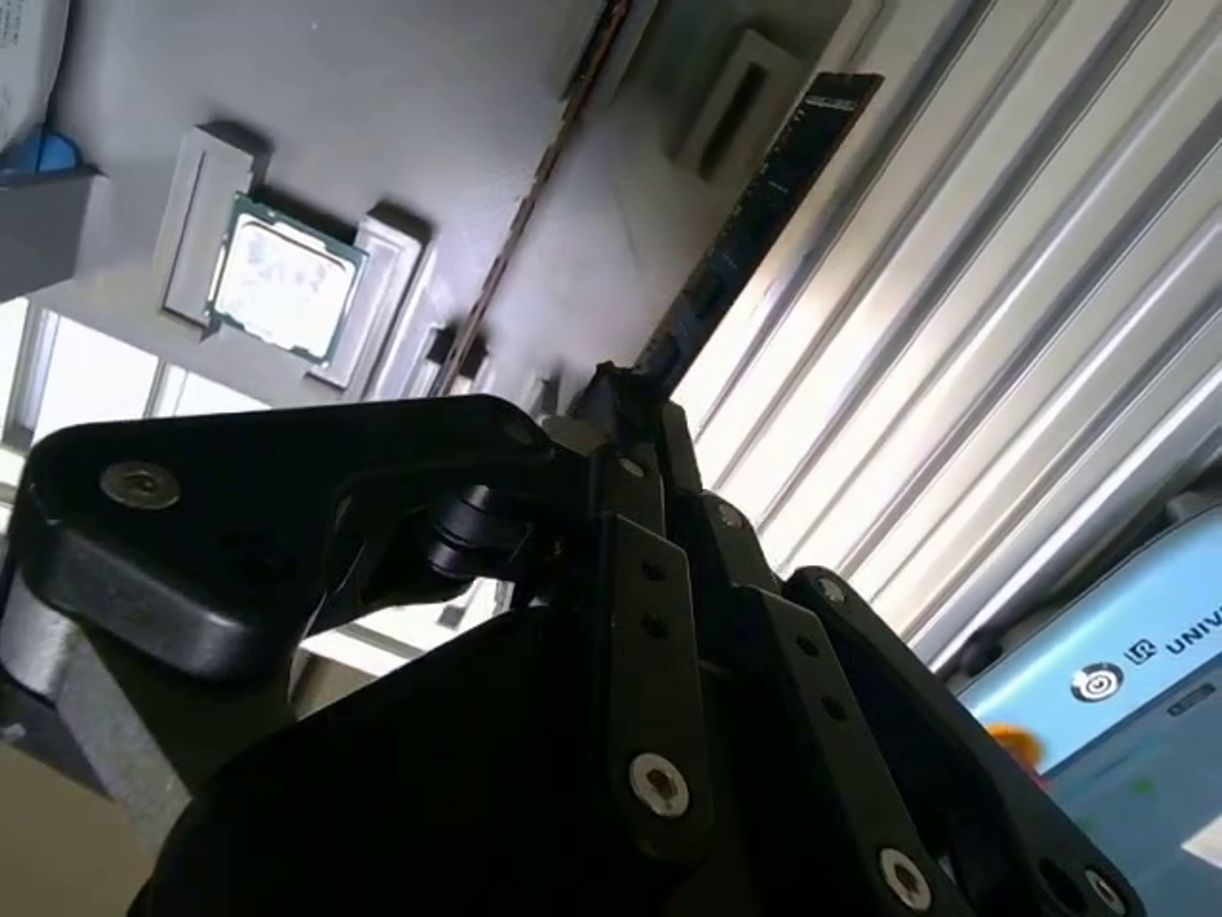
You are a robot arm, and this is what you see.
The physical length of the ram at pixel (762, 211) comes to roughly 6.9 centimetres.
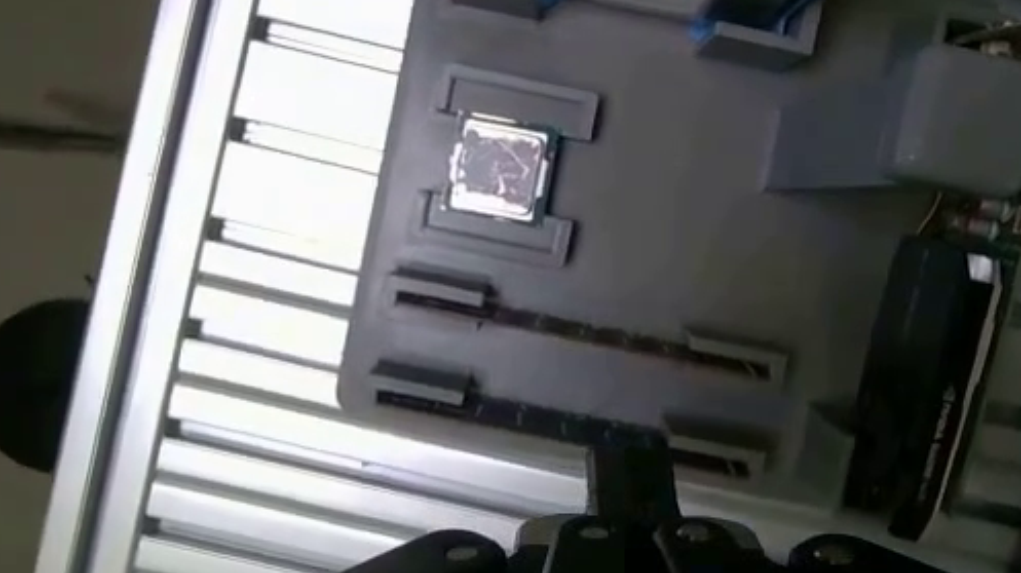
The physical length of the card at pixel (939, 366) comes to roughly 8.7 centimetres.
